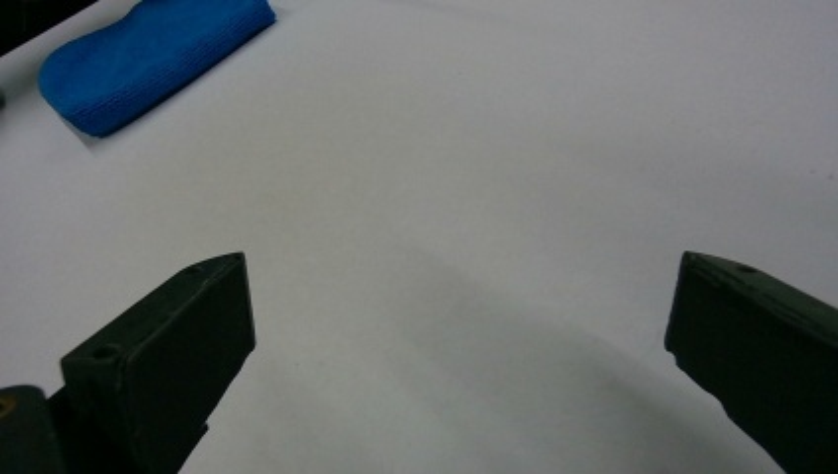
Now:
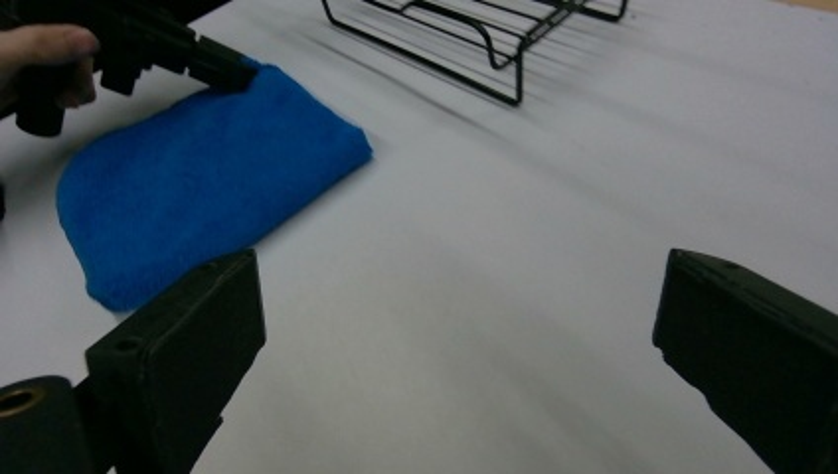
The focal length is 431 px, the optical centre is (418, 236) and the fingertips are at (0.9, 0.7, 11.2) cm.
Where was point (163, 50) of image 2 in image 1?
out of view
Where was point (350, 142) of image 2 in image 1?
[254, 5]
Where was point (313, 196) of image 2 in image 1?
[229, 48]
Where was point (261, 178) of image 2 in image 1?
[189, 38]
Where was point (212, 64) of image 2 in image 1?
out of view
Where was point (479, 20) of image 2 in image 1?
out of view
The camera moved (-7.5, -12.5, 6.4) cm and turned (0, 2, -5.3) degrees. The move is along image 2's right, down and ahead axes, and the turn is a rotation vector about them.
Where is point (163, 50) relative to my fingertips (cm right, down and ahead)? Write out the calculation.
In image 1: out of view, so can't triangulate
Depth by eye ≈ 26.9 cm
Right of the camera ≈ -16.1 cm
Down from the camera ≈ -11.8 cm
Offset = (right, down, depth) - fingertips = (-16.1, -11.8, 26.9) - (0.9, 0.7, 11.2) = (-17.0, -12.5, 15.7) cm
Between the fingers? no
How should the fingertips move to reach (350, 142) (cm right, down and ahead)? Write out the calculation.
In image 1: (254, 5)
Lens distortion: small
Corrected for the turn = (254, 5) rotated by (0, -2, 5.3) degrees = (259, -13)
Shift in y = -13 - 142 = -155 px
Pixels from centre = -13 - 236 = -249 px
Depth = (focal length * move down - pixels from centre * move ahead) / shift = (431 * (-12.5) - (-249) * 6.4) / (-155) = (-5387.5 - (-1593.6)) / (-155) = -3793.9 / (-155) = 24.5 cm
Right of the camera = (x - centre x) * depth / focal length = (350 - 418) * 24.5 / 431 = -3.9 cm
Down from the camera = (y - centre y) * depth / focal length = (142 - 236) * 24.5 / 431 = -5.3 cm
Offset = (right, down, depth) - fingertips = (-3.9, -5.3, 24.5) - (0.9, 0.7, 11.2) = (-4.8, -6.0, 13.3) cm
Between the fingers? no
